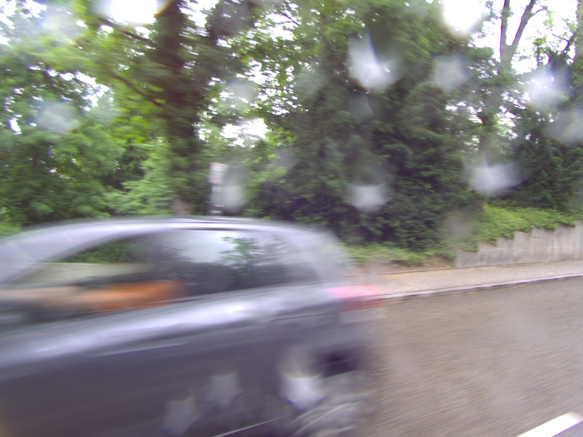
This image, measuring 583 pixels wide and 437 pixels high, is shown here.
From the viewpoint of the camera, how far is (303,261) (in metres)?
3.63

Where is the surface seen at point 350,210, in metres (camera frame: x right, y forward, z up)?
(1.97, 12.24, 0.26)

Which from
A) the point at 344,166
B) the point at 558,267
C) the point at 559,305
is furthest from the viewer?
the point at 558,267

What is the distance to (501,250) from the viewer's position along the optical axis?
12.7 m

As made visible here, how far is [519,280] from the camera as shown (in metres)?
9.34

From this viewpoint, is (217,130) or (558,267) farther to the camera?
(217,130)

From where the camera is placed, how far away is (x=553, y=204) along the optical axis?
47.7ft

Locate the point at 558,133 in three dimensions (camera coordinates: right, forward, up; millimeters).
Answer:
(10889, 14759, 3353)

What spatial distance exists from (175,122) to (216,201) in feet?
23.7

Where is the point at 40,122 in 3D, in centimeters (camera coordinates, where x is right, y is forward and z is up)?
(-1307, 1995, 485)

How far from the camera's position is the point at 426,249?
37.4ft

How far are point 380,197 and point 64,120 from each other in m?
18.2

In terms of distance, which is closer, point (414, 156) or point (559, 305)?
point (559, 305)

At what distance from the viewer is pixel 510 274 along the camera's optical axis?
961cm

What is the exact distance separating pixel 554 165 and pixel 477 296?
10126 millimetres

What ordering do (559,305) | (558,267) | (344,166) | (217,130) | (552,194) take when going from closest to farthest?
1. (559,305)
2. (344,166)
3. (558,267)
4. (217,130)
5. (552,194)

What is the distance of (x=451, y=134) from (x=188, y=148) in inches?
316

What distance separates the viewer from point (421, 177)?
1181cm

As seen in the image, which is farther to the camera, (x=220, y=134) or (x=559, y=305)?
(x=220, y=134)

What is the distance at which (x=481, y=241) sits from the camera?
1208cm

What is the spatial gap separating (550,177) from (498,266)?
619 centimetres

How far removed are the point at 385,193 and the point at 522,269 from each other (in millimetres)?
4553

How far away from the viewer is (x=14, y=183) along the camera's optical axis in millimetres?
21226
